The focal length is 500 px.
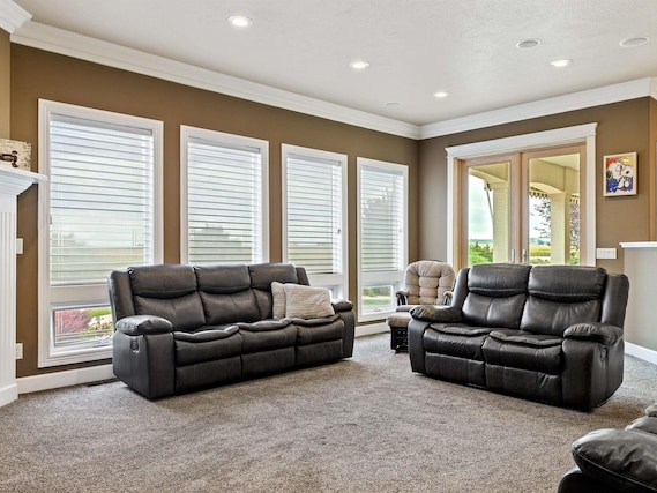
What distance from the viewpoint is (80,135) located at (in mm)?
4518

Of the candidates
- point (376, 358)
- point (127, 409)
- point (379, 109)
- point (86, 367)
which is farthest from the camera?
point (379, 109)

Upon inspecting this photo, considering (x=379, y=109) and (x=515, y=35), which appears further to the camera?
(x=379, y=109)

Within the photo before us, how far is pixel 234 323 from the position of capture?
4.82m

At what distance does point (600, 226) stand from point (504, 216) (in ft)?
4.33

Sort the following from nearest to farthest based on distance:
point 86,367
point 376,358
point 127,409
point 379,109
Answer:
point 127,409 → point 86,367 → point 376,358 → point 379,109

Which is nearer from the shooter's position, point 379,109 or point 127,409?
point 127,409

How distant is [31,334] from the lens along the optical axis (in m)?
4.22

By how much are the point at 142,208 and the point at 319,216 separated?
2275mm

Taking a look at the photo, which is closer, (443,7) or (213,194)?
(443,7)

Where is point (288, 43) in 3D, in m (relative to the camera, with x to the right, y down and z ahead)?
(-0.36, -1.82, 4.48)

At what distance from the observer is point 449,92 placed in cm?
591

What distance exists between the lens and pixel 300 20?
13.2 ft

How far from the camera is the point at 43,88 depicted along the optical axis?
426 centimetres

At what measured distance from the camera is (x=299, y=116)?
618 cm

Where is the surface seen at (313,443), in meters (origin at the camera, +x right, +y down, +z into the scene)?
(-0.09, 1.18, 2.98)

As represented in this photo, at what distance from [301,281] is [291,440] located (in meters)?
2.65

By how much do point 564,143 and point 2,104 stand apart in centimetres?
586

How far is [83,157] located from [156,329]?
182cm

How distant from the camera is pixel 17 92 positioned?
414cm

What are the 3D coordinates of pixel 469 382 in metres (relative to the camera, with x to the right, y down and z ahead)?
(1.19, 1.15, 4.16)

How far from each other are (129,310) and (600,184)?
205 inches

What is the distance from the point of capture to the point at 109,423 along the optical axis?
3.39 metres
